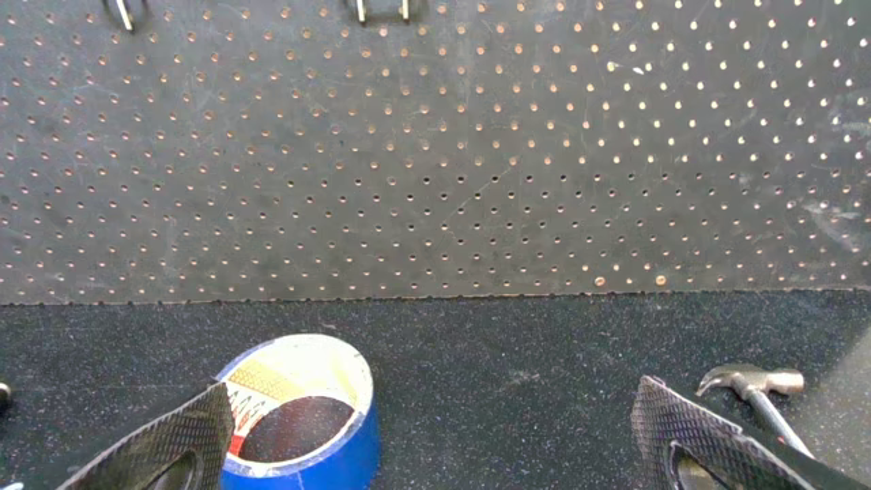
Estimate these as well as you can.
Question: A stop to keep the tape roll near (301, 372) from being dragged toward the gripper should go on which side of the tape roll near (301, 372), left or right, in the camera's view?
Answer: right

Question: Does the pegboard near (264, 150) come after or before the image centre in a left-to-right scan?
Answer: before

